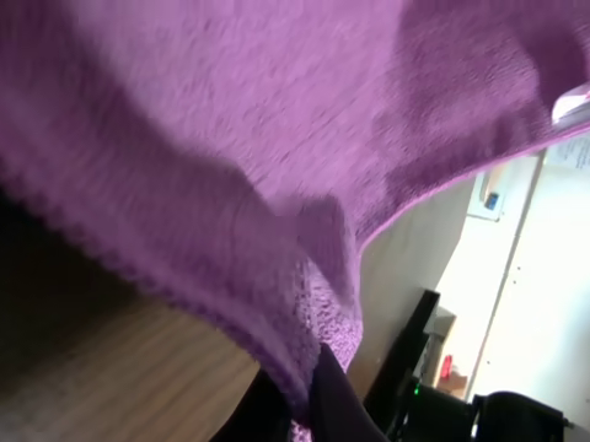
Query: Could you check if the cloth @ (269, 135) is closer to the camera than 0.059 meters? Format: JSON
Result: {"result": false}
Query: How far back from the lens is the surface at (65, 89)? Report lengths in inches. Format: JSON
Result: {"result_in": 2.6}
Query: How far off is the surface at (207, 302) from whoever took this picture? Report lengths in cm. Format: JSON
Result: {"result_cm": 8.2}
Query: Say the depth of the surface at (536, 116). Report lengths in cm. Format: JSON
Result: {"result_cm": 18.1}
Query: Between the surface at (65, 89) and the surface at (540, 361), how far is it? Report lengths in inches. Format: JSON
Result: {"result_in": 177.6}
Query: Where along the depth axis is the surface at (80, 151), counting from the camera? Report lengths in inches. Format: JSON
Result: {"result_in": 2.7}
